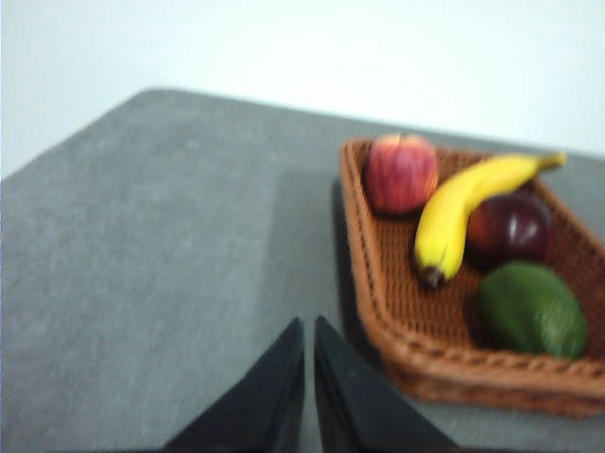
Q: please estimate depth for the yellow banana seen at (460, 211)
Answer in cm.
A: about 36.1 cm
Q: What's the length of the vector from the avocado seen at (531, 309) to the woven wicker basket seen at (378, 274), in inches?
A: about 3.6 in
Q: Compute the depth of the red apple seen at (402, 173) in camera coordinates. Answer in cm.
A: about 38.0 cm
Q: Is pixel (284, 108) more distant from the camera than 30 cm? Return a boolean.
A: true
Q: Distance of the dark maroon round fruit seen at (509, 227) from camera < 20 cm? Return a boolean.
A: false
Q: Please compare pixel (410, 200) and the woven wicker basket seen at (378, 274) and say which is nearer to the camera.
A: the woven wicker basket seen at (378, 274)
